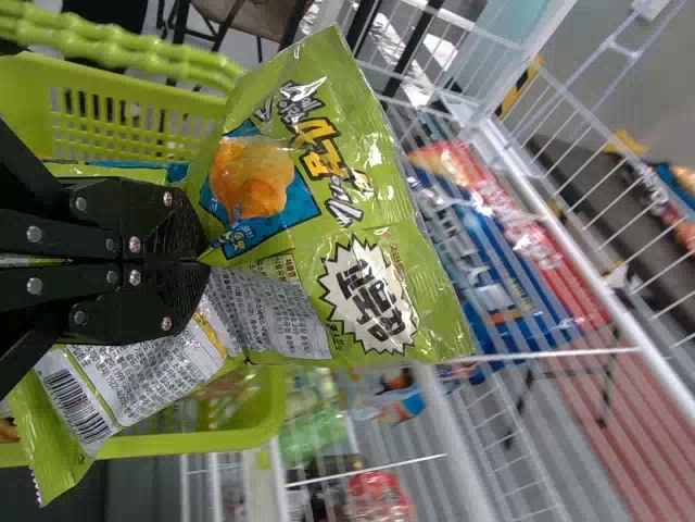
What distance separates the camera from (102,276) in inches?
4.55

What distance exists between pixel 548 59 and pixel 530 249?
1868 mm

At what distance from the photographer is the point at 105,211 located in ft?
0.378

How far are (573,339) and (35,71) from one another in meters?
0.557

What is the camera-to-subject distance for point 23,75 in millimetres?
383

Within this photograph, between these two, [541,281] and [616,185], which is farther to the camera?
[616,185]

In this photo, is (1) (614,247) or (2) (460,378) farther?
(1) (614,247)

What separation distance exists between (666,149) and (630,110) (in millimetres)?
238

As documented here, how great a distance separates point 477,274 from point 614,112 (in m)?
1.540

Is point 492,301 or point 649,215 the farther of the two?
point 649,215

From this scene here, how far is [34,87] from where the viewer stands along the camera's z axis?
39.5 cm

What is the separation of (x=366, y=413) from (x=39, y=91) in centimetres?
47.8

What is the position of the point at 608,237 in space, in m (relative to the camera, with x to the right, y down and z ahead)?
(0.657, -0.054, 1.090)

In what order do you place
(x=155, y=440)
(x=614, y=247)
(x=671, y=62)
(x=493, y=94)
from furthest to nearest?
(x=671, y=62)
(x=614, y=247)
(x=493, y=94)
(x=155, y=440)

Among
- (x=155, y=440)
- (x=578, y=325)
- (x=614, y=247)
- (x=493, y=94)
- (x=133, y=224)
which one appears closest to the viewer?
(x=133, y=224)

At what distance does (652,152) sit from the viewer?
5.313 ft

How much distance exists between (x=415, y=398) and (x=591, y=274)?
0.741 ft

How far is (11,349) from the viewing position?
9.5 centimetres

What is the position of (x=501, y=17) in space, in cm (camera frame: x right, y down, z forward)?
(78.1, -126.6, 222.9)

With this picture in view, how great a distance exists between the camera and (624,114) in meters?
1.570

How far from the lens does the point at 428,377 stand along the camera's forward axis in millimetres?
250

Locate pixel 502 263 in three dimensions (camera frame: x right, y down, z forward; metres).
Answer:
(0.153, 0.005, 0.438)

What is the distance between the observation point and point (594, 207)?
3.740ft
